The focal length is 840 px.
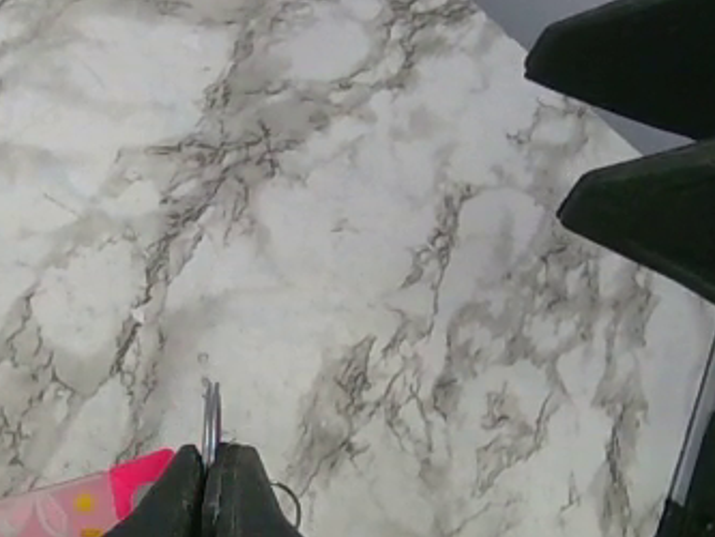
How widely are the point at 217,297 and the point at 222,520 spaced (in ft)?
1.069

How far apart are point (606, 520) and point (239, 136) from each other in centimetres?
30.1

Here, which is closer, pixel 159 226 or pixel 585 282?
pixel 159 226

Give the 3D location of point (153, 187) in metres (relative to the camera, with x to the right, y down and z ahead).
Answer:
(-0.105, -0.041, 0.431)

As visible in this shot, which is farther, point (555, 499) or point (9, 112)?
point (555, 499)

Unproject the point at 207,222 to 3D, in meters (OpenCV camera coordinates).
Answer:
(-0.079, -0.024, 0.438)

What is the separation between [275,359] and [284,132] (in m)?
0.143

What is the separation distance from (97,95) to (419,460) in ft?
0.835

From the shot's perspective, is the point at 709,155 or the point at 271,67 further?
the point at 271,67

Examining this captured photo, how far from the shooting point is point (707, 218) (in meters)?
0.175

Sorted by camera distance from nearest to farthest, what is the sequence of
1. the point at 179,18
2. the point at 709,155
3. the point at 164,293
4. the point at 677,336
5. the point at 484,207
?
the point at 709,155 → the point at 164,293 → the point at 179,18 → the point at 484,207 → the point at 677,336

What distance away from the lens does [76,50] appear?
445mm

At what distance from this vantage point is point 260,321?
1.403ft

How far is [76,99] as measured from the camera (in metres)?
0.431

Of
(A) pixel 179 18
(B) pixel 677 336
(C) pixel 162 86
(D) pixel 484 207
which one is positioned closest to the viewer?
(C) pixel 162 86

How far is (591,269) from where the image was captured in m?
0.578

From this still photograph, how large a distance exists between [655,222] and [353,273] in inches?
11.91

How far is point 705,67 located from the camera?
0.231 m

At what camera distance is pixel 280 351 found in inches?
16.73

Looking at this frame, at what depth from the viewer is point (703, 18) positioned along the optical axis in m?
0.223

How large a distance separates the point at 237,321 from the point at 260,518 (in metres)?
0.323

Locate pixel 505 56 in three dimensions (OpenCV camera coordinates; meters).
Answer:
(0.103, -0.149, 0.637)

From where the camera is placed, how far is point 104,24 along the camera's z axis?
46.2 centimetres
